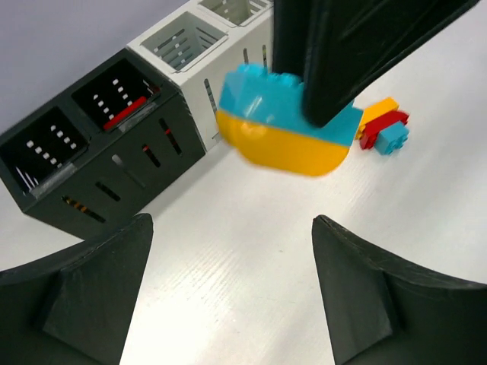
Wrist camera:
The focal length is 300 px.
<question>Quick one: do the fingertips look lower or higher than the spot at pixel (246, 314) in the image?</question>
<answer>higher</answer>
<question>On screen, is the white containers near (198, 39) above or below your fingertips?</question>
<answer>above</answer>
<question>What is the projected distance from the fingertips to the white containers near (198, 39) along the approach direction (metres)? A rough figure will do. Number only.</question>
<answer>0.32</answer>
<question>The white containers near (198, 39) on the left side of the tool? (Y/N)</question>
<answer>Y</answer>
